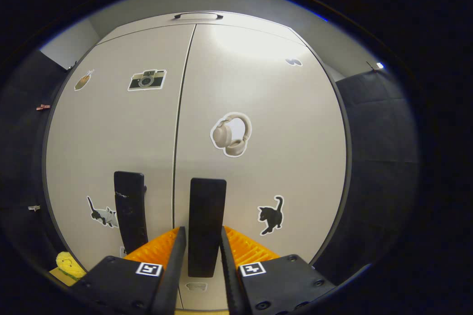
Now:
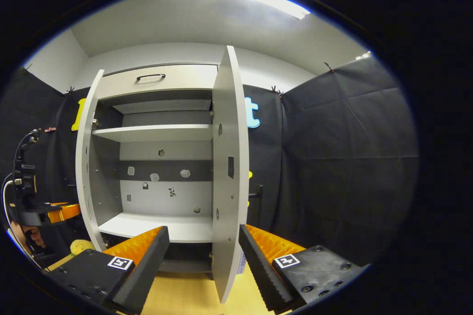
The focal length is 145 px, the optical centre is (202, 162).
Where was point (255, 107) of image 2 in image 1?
hidden
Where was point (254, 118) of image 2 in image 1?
hidden
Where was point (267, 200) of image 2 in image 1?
hidden
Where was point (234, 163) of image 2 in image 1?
moved
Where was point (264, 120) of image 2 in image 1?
hidden
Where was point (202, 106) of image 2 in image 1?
hidden
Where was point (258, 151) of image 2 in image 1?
hidden
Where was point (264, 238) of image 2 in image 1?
on the gripper
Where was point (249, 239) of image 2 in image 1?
on the gripper
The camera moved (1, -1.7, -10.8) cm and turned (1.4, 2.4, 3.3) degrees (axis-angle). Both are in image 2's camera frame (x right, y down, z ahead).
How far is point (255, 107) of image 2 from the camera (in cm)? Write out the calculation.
In image 1: hidden, so can't triangulate
Estimated depth: about 92.0 cm
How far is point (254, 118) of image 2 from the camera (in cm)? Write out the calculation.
In image 1: hidden, so can't triangulate
Estimated depth: about 92.1 cm
